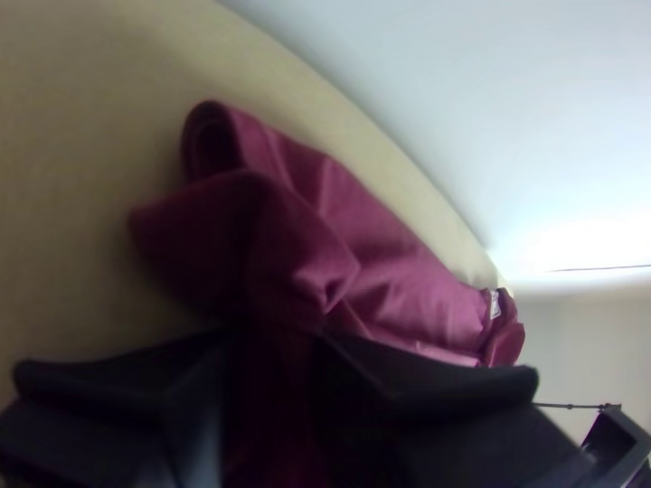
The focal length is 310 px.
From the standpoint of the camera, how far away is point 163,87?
3.52 inches

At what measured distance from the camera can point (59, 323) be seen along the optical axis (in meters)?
0.06

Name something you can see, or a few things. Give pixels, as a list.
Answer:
- wall (631, 236)

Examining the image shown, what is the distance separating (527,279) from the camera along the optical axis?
114.2 cm

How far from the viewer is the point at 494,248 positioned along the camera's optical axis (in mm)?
808

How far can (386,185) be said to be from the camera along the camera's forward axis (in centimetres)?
19.6

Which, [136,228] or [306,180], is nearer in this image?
[136,228]

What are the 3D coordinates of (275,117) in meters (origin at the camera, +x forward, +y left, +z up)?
(0.128, 0.021, 0.056)

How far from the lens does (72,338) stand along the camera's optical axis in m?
0.07

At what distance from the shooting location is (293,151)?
12.6 centimetres

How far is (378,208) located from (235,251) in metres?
0.10

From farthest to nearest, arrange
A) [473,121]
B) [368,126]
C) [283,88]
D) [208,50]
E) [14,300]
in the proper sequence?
[473,121] → [368,126] → [283,88] → [208,50] → [14,300]

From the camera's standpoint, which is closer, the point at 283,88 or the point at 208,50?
the point at 208,50

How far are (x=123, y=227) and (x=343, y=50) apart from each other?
0.861ft

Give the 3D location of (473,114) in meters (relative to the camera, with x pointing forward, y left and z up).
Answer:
(0.315, -0.179, 0.150)

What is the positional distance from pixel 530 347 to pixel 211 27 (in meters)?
2.03

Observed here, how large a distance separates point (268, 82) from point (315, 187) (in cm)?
5.3

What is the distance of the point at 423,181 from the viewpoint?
0.25 m
